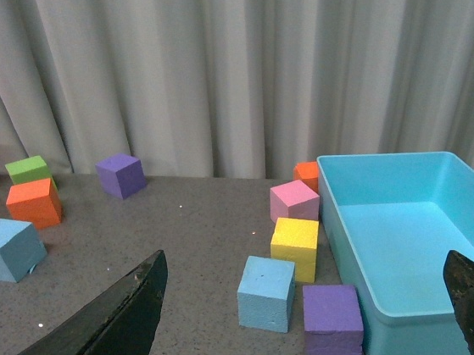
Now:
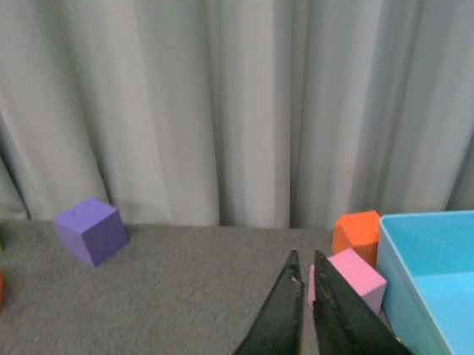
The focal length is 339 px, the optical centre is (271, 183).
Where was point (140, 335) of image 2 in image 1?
[155, 233]
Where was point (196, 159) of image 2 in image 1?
[196, 124]
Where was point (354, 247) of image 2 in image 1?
[303, 180]
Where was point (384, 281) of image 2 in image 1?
[316, 195]
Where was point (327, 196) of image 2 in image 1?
[294, 156]
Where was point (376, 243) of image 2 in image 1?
[317, 176]
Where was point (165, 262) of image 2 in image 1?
[173, 197]
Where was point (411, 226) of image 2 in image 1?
[341, 164]
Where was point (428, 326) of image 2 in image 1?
[331, 208]
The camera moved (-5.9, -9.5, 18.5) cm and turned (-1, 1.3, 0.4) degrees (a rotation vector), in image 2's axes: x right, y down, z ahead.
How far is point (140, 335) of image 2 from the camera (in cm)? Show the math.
In image 1: (155, 233)
Lens distortion: small
Corrected for the turn = (155, 233) rotated by (1, -1.3, -0.4) degrees = (147, 228)
Parallax in y = 228 − 335 = -107 px
Pixels from centre = 228 − 183 = 45 px
Depth = (focal length × move down − pixels from centre × move ahead) / parallax = (339 × (-9.5) − 45 × 18.5) / (-107) = (-3220.5 − 832.5) / (-107) = -4053 / (-107) = 37.9 cm
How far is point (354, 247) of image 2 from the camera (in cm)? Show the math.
In image 1: (303, 180)
Lens distortion: small
Corrected for the turn = (303, 180) rotated by (1, -1.3, -0.4) degrees = (295, 174)
Parallax in y = 174 − 247 = -73 px
Pixels from centre = 174 − 183 = -9 px
Depth = (focal length × move down − pixels from centre × move ahead) / parallax = (339 × (-9.5) − (-9) × 18.5) / (-73) = (-3220.5 − (-166.5)) / (-73) = -3054 / (-73) = 41.8 cm
